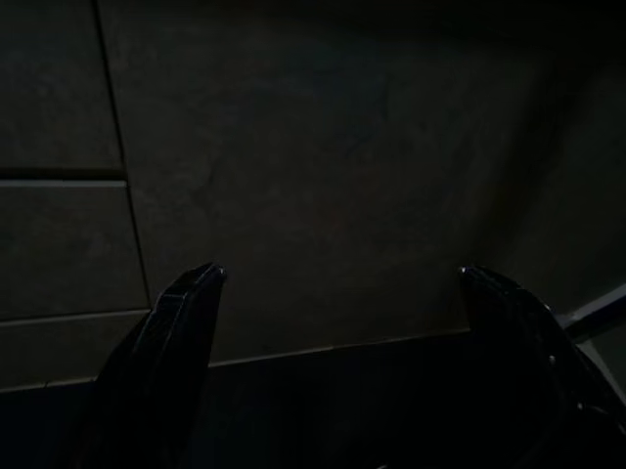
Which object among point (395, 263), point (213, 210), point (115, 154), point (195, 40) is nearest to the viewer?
point (195, 40)

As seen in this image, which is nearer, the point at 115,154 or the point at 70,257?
the point at 115,154

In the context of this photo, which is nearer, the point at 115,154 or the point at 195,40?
the point at 195,40

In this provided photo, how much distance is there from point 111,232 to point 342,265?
28.4cm

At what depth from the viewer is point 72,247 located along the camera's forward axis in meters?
0.386

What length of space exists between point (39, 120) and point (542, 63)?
398mm

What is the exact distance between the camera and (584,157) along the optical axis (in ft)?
1.542

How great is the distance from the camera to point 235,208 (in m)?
0.395

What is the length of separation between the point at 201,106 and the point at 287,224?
171mm

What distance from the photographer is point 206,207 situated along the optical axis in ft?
1.259

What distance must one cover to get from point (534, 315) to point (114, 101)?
29.1 cm

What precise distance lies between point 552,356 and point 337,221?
1.258 feet

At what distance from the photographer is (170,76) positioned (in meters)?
0.272

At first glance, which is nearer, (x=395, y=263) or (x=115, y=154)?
(x=115, y=154)

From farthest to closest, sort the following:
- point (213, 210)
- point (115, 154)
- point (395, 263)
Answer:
point (395, 263) > point (213, 210) > point (115, 154)

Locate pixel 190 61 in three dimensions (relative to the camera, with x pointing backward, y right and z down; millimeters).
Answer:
(-266, -85, -114)

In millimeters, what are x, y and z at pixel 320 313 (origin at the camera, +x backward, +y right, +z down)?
(-646, 6, 134)

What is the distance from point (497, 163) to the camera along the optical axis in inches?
17.24

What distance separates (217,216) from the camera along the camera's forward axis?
1.306 ft

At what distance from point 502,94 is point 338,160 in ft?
0.520

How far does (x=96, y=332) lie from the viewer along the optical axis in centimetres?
53.3

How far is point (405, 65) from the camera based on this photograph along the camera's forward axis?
0.309 metres

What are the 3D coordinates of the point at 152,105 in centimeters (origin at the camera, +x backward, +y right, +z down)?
(-28.5, -11.9, -9.0)
